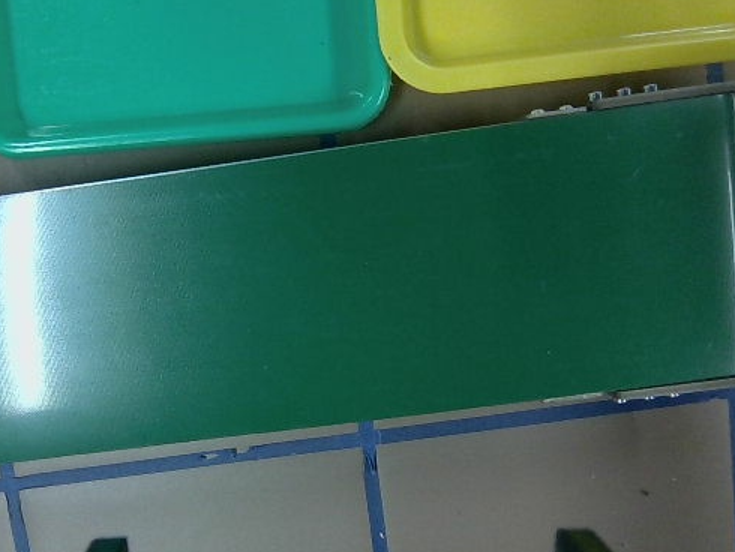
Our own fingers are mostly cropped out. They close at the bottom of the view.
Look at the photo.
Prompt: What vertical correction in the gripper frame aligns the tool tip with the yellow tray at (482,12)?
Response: 20.0 centimeters up

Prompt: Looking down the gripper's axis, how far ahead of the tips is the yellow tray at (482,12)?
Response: ~28.6 centimeters

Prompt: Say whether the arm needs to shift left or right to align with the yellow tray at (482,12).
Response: right

